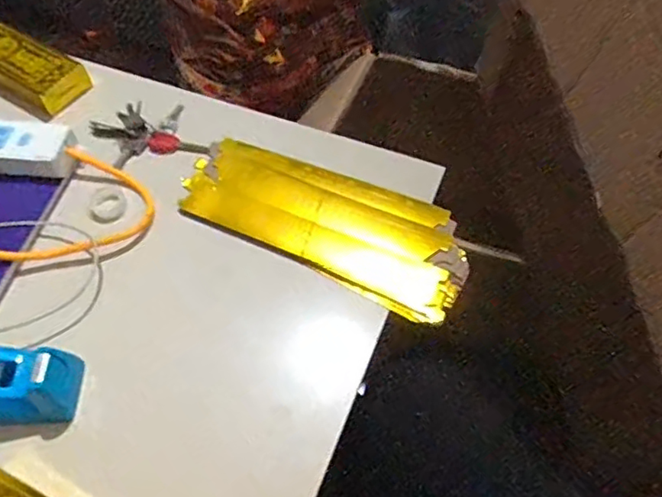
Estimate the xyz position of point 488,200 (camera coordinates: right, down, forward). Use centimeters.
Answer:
(26.4, -8.2, 99.3)

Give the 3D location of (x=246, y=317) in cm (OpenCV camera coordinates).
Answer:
(-8.1, 6.5, 56.6)

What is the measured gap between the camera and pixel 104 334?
55.5 cm

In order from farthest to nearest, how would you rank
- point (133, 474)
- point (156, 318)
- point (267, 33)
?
1. point (267, 33)
2. point (156, 318)
3. point (133, 474)

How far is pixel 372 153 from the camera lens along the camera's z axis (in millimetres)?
704

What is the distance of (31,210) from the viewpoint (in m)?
0.629

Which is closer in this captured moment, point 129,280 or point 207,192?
point 129,280

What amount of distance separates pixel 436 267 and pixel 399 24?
0.801 meters

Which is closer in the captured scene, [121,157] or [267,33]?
[121,157]

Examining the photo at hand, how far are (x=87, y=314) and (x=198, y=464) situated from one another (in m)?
0.178

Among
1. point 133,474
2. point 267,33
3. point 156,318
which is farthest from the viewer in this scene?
point 267,33

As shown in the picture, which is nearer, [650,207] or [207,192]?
[650,207]

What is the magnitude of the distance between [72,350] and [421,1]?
93.5 cm

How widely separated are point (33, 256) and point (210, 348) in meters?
0.209

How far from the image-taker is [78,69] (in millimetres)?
727

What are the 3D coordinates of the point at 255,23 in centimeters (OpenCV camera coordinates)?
(-12.3, -36.8, 95.2)

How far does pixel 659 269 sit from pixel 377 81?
0.654 metres

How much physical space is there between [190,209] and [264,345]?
17.5cm

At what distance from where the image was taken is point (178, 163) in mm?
673

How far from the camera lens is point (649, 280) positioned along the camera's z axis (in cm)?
46.9

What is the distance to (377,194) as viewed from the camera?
63.7 cm

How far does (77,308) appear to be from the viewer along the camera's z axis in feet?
1.873

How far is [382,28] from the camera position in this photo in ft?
4.146
